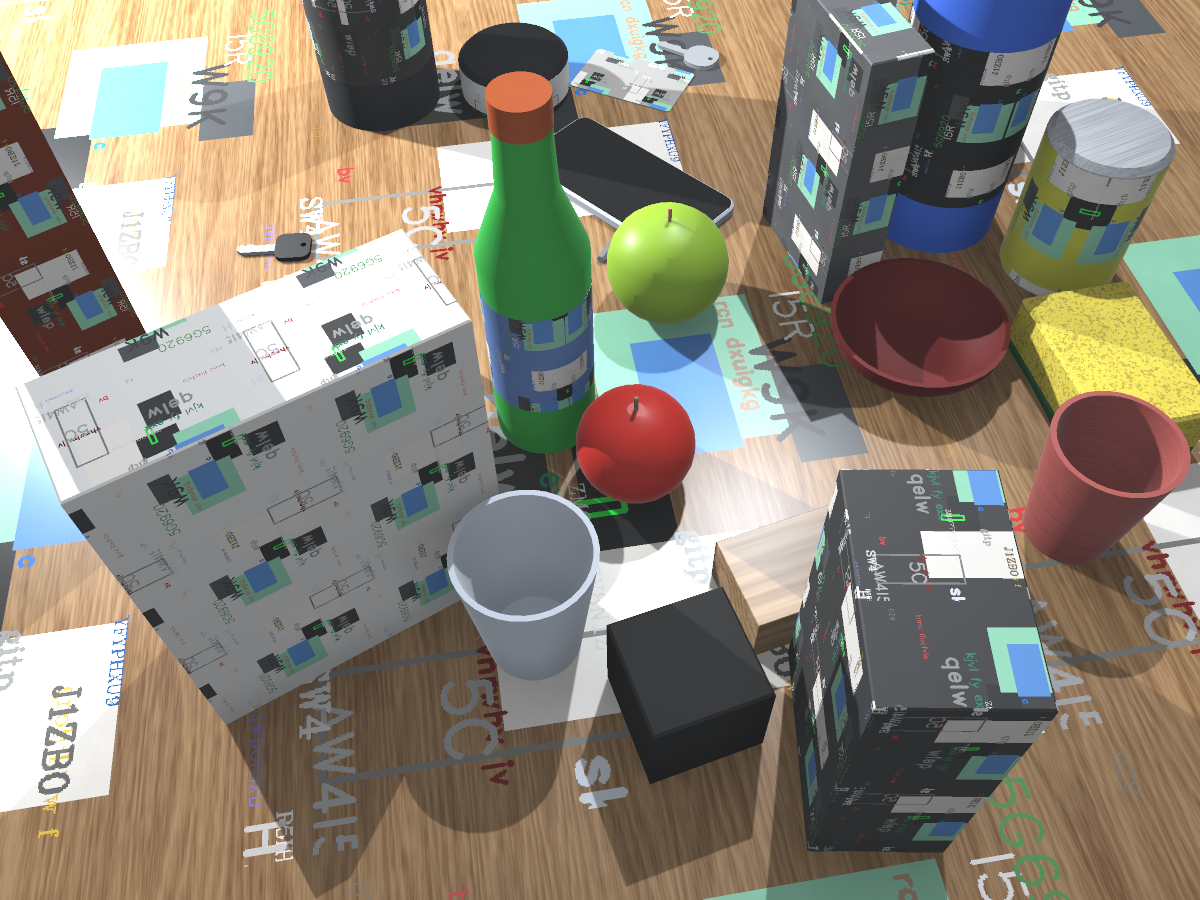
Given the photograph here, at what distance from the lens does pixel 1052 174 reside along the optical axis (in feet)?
2.144

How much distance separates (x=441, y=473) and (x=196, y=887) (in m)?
0.224

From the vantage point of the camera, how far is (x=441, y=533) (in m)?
0.533

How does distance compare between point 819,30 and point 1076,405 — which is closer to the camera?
point 1076,405

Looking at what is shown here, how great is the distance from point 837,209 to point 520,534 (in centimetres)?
28.5

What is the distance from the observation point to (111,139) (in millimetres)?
832

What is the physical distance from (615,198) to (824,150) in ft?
0.565

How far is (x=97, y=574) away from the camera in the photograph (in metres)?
0.603

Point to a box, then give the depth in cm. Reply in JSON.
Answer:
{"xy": [279, 467], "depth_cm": 43.5}

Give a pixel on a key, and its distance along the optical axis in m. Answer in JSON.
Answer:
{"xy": [694, 55], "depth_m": 0.879}

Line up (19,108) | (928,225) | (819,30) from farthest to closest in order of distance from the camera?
(928,225) → (819,30) → (19,108)

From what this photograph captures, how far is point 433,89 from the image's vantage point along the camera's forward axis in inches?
33.04

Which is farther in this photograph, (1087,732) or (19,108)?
(1087,732)

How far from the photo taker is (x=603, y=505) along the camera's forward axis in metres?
0.626

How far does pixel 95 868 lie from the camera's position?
1.670 feet

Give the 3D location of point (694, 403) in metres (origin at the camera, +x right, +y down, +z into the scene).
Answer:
(0.058, -0.029, 0.669)

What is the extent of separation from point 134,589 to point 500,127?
250 millimetres

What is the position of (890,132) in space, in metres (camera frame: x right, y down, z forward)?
(0.165, -0.180, 0.615)

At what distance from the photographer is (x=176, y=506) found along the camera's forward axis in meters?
0.419
